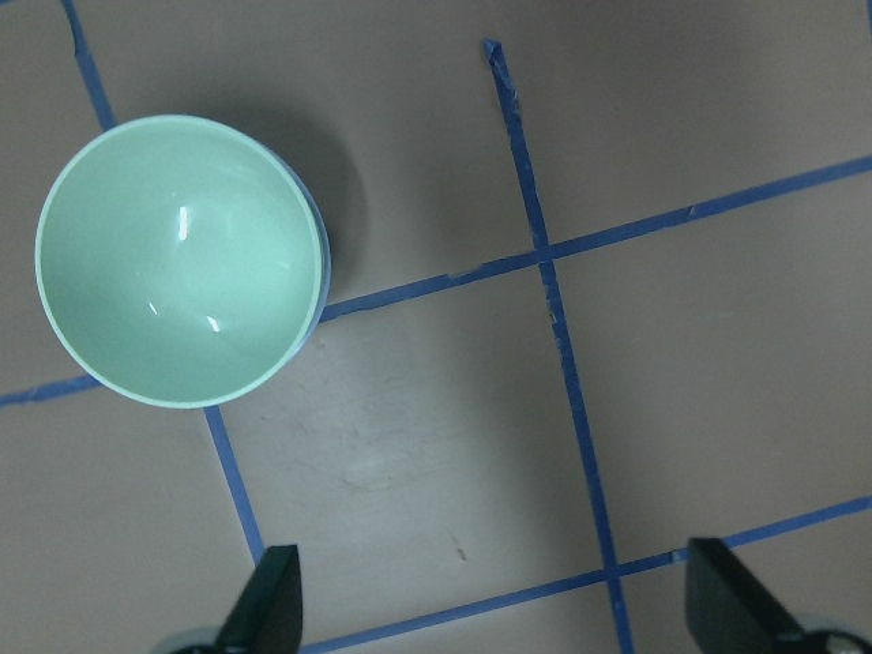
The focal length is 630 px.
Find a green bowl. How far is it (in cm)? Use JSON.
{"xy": [183, 252], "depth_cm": 39.2}
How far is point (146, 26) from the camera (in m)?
0.38
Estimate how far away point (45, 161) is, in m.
0.39
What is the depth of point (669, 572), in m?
0.46
